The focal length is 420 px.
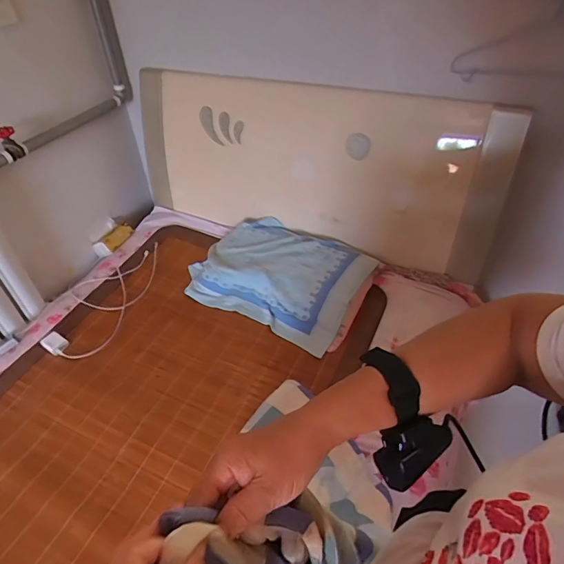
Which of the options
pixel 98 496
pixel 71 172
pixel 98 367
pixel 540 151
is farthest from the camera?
pixel 71 172

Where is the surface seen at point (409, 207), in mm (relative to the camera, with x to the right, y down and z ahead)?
(377, -218, 1233)

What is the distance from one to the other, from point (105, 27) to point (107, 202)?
0.561 metres

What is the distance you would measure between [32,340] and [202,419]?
1.881ft

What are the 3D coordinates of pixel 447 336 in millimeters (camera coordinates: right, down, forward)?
(149, 49, 376)

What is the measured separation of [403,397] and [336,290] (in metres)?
0.877

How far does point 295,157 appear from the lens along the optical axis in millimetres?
1284

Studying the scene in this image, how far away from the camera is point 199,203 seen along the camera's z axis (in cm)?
154.2

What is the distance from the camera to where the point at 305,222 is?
1363 millimetres

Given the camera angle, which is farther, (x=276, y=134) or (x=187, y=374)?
(x=276, y=134)

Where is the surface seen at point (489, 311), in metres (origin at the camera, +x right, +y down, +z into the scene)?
(0.187, 0.027, 0.378)

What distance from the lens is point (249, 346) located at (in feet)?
3.859

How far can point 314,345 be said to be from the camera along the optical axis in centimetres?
114.7

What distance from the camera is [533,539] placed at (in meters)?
0.237

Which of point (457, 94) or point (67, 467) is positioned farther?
point (457, 94)

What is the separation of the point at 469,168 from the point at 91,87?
130.7 cm

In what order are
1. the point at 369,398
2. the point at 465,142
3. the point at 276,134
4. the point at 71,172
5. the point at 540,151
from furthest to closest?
1. the point at 465,142
2. the point at 71,172
3. the point at 276,134
4. the point at 540,151
5. the point at 369,398

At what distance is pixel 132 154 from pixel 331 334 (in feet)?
3.331

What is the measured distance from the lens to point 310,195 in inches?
51.46

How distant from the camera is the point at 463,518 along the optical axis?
0.289m

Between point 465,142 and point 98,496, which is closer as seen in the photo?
point 98,496

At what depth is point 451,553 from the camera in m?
0.289

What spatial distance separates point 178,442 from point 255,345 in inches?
12.91
